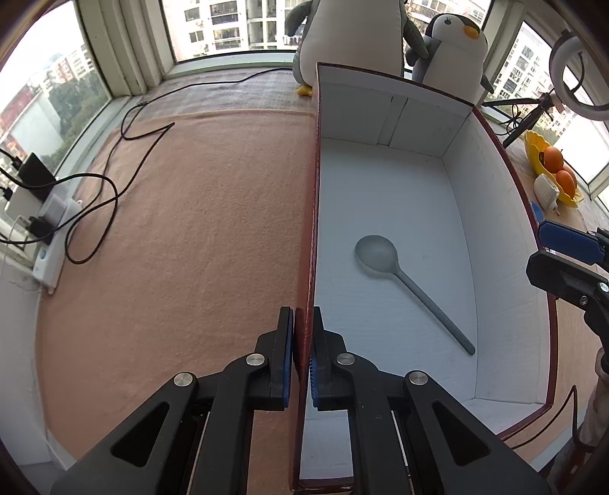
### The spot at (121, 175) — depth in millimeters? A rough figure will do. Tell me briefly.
It's 241 mm away.

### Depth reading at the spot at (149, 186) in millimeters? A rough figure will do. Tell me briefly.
It's roughly 233 mm from the lens.

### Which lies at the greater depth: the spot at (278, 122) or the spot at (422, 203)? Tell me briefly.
The spot at (278, 122), I'd say.

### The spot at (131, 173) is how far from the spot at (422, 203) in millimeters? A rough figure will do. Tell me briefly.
I'd say 367 mm.

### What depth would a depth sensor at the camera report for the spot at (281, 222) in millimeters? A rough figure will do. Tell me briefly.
Roughly 218 mm.

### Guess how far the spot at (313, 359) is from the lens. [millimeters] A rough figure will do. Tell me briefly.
The depth is 80 mm.

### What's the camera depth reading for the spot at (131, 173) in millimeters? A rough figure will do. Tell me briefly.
Close to 242 mm.

